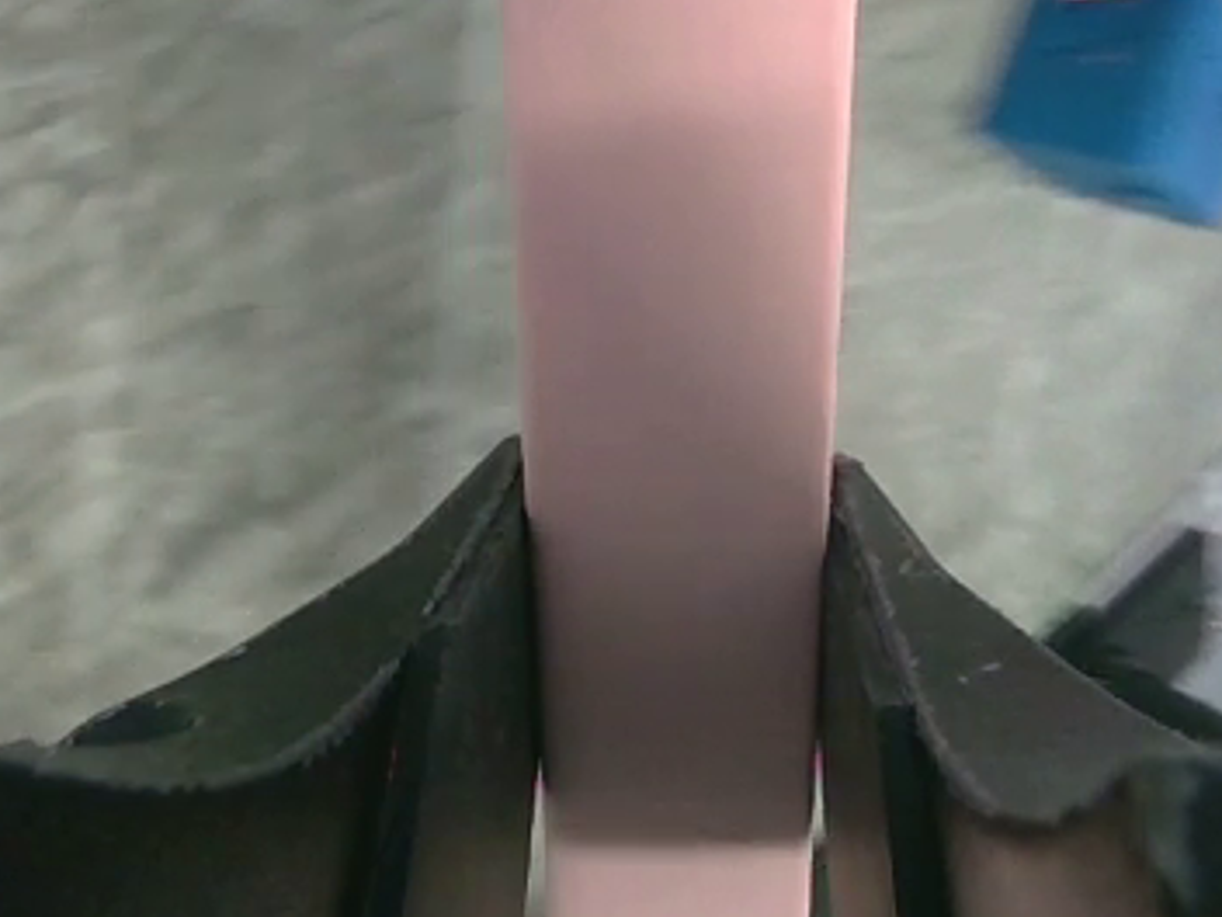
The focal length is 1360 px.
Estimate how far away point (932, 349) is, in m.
0.413
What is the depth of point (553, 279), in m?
0.110
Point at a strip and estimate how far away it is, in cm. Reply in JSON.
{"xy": [675, 102], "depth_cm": 10.5}
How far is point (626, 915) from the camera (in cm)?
13.5
